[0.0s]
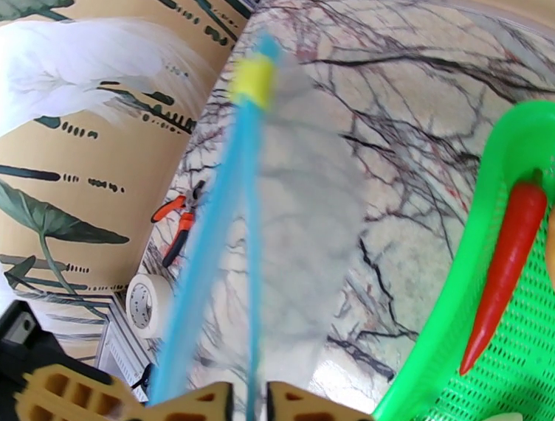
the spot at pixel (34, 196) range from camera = 381 mm
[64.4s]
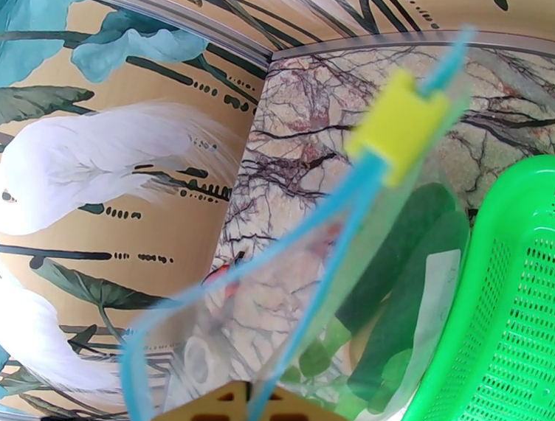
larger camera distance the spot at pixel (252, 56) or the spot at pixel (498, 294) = the spot at pixel (252, 56)
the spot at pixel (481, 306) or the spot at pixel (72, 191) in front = the spot at pixel (481, 306)
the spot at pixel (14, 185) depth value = 361 mm
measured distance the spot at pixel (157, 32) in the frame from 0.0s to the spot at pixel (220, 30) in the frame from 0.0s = 128 mm
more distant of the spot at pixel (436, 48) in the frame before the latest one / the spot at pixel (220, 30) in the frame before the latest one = the spot at pixel (220, 30) in the frame before the latest one
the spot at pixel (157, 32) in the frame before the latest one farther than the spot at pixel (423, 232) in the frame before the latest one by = 145 mm
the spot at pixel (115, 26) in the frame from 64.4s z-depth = 402 mm
